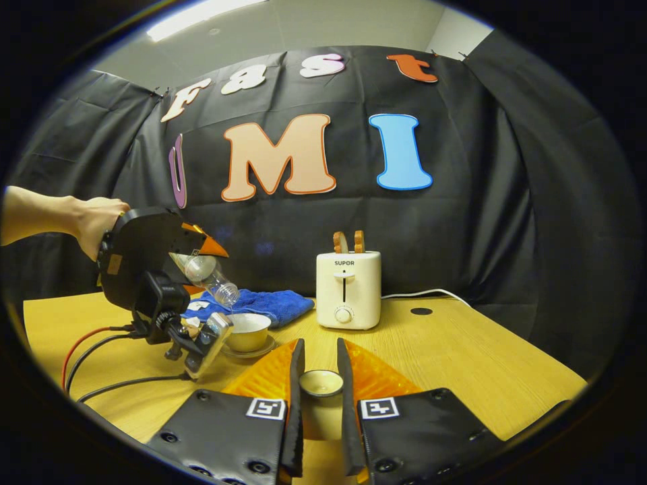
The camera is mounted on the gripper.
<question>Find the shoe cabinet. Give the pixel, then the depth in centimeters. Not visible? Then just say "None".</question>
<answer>None</answer>
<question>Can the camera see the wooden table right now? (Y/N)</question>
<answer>Y</answer>
